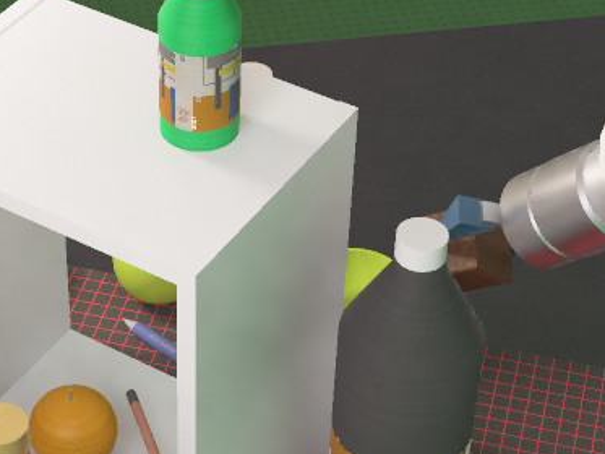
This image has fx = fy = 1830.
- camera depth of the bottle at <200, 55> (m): 1.04
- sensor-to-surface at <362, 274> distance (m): 1.48
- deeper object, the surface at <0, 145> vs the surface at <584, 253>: surface at <584, 253>
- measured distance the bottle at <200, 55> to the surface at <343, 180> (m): 0.15
